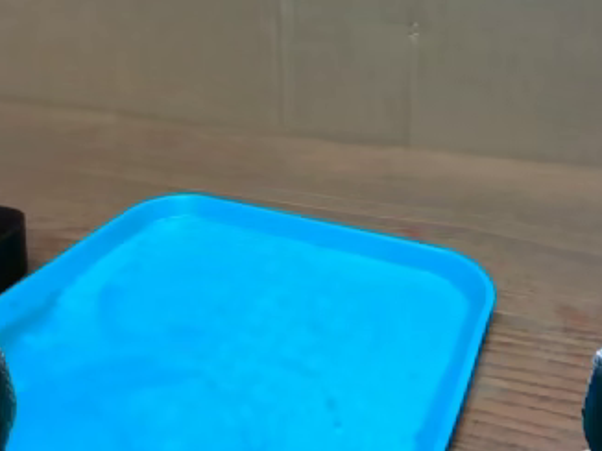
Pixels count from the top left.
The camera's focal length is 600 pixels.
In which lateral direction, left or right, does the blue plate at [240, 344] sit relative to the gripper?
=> Left.
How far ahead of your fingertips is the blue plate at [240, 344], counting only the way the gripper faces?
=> 0.219 meters.
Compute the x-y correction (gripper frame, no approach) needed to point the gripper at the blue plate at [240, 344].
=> 0.035 meters to the left, 0.187 meters down.
